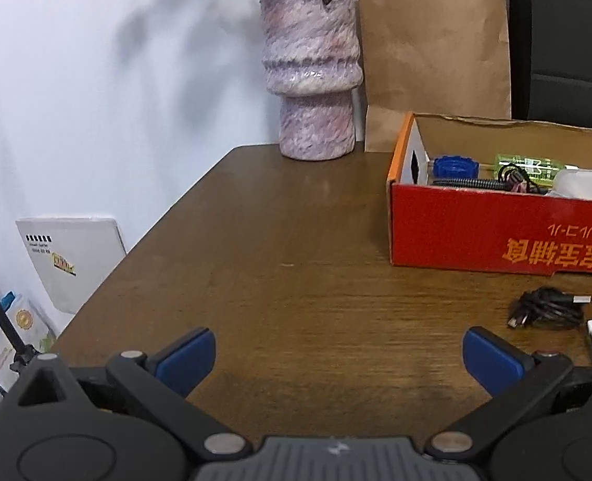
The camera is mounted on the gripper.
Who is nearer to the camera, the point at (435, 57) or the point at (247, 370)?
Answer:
the point at (247, 370)
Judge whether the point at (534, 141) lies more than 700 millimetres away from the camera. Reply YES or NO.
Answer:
NO
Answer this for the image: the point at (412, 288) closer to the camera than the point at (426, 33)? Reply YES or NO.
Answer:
YES
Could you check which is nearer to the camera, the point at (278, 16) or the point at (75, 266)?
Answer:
the point at (278, 16)
